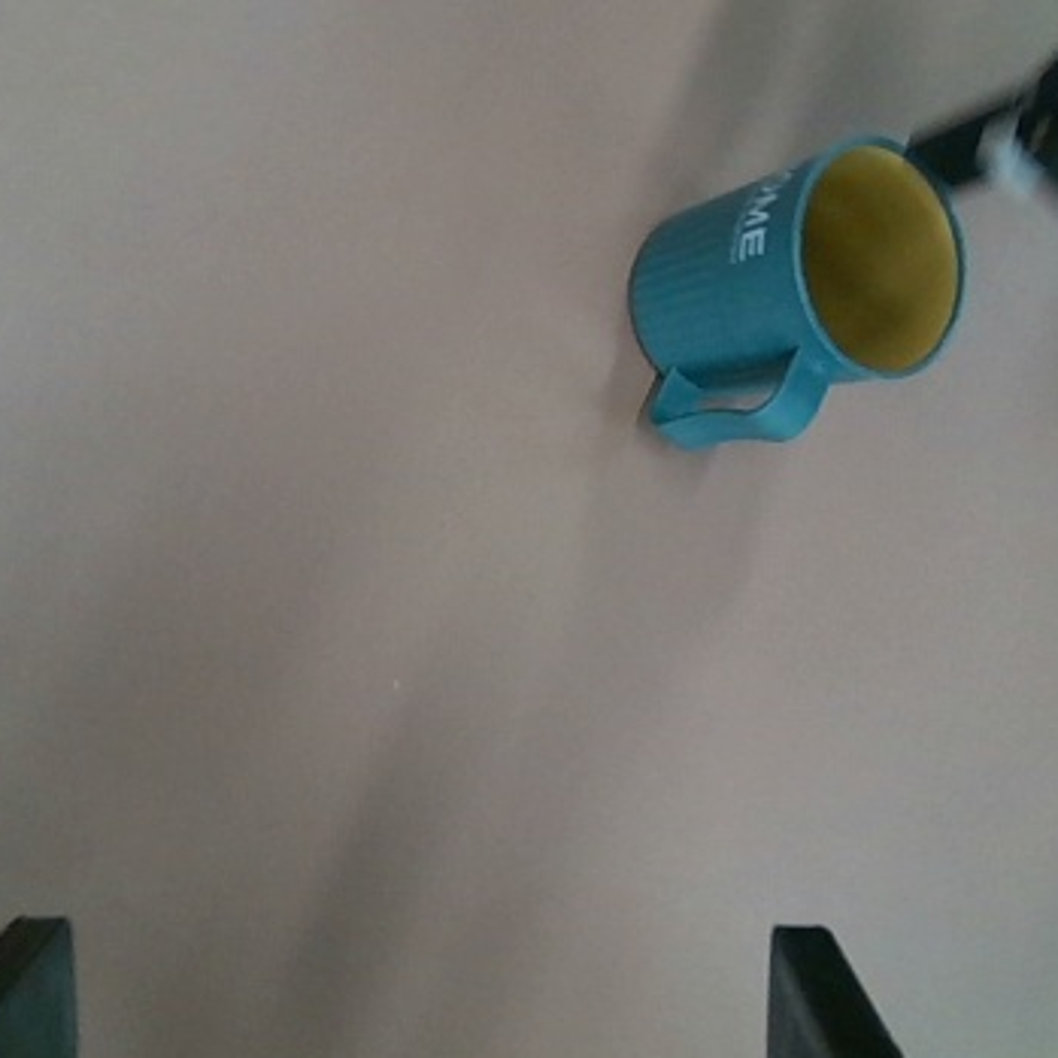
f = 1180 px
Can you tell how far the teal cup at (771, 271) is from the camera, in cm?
38.5 centimeters.
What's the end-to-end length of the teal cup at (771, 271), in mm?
117 millimeters.
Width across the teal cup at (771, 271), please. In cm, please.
7.6 centimeters.
